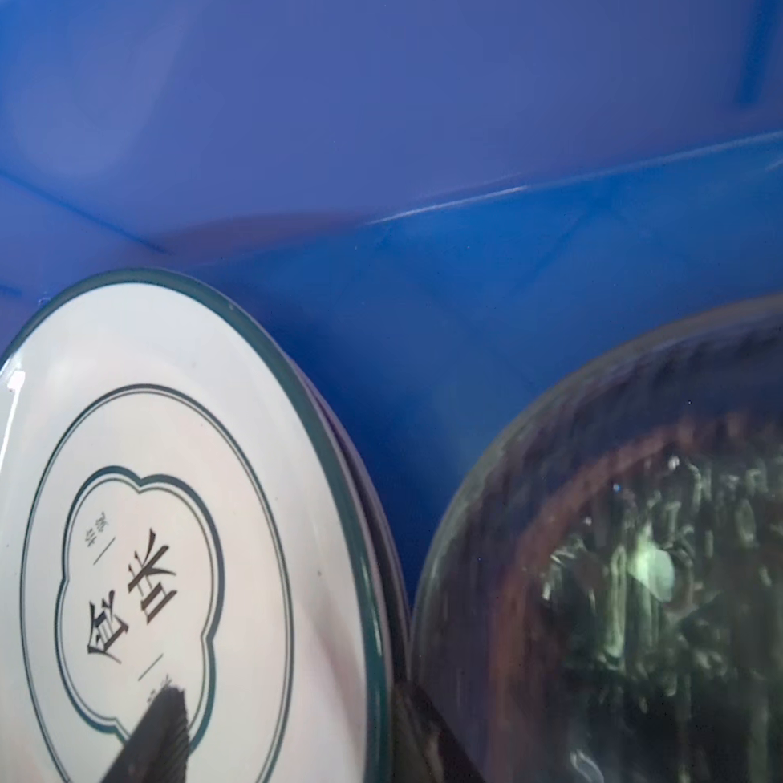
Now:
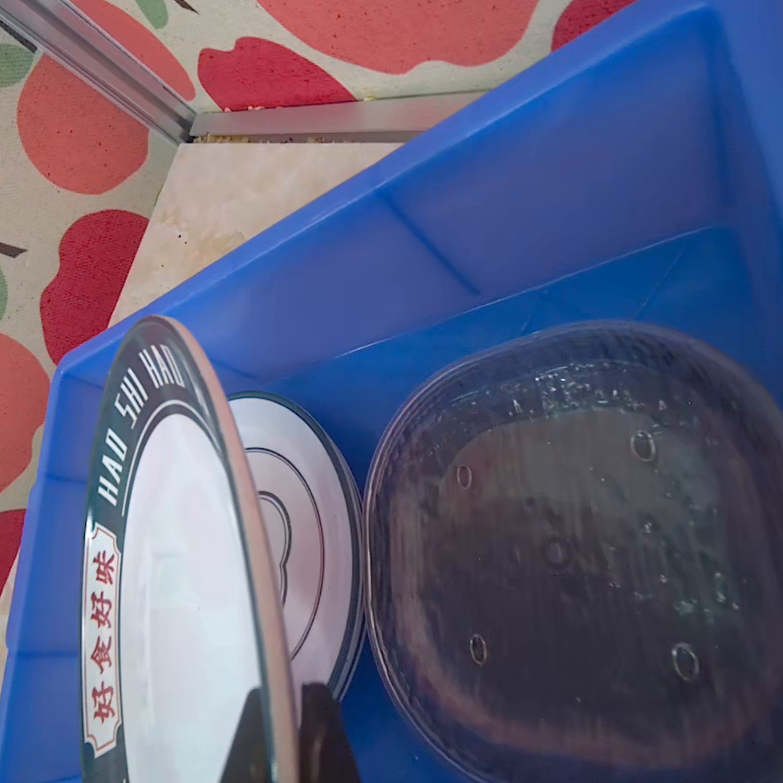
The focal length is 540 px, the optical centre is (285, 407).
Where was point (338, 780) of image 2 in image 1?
on the gripper
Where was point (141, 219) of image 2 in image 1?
out of view
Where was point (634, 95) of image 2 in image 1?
out of view
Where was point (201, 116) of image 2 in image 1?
out of view
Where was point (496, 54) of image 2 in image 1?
out of view
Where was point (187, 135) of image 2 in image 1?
out of view
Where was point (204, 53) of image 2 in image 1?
out of view
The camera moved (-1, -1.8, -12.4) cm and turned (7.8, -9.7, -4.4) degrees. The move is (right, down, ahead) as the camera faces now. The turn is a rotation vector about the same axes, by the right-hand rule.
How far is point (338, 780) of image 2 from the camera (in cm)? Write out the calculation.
Same point in image 1: it moves with the camera, so can't triangulate
Depth by eye ≈ 6.8 cm
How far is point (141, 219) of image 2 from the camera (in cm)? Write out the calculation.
Same point in image 1: out of view, so can't triangulate
Depth by eye ≈ 60.7 cm
